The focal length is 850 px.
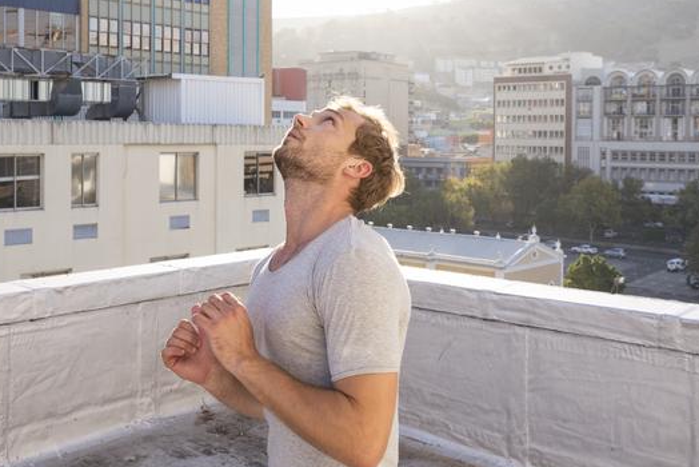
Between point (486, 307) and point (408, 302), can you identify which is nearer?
point (408, 302)

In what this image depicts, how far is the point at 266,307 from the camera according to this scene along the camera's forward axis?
2.21m

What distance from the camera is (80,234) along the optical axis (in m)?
25.3

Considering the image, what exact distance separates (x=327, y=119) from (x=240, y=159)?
90.8 ft

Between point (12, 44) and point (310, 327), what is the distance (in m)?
54.8

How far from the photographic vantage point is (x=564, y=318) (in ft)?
15.4

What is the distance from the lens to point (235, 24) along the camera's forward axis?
210 ft

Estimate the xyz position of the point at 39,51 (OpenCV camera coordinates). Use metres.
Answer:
(-17.80, -10.48, 48.69)

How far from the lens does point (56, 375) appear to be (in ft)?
17.0

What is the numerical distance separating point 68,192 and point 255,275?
77.8ft

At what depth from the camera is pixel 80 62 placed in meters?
49.4

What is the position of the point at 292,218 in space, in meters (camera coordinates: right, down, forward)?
(-0.16, -0.04, 2.35)

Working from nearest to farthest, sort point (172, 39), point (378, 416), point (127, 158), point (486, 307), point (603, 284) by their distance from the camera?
point (378, 416)
point (486, 307)
point (127, 158)
point (603, 284)
point (172, 39)

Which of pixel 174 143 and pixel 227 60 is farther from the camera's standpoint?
pixel 227 60

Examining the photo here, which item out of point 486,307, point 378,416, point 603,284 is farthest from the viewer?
point 603,284

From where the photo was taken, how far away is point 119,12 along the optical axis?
2261 inches

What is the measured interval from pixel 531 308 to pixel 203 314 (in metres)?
3.11

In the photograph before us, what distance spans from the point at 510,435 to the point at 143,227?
23.4 metres

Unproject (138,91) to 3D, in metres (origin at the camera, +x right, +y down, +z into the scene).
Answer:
(-7.99, -5.39, 32.13)

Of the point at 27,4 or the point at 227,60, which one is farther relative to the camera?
the point at 227,60

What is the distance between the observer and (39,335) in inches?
199

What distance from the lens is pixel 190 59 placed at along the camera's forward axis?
62043mm

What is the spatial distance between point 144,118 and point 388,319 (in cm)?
3041
